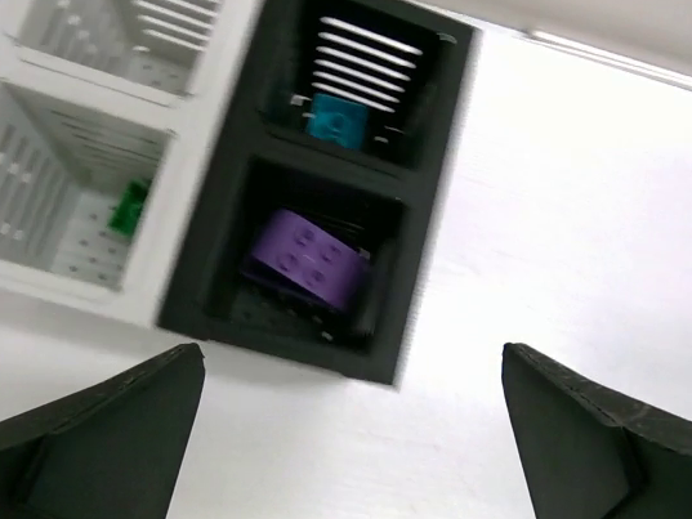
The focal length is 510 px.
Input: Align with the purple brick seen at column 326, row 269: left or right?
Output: Left
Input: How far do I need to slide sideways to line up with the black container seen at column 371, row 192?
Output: Right: 8 millimetres
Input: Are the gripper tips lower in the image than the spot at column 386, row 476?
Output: No
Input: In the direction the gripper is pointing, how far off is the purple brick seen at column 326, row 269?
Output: About 103 millimetres
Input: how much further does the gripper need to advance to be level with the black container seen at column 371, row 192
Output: About 106 millimetres
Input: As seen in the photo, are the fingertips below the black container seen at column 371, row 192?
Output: Yes
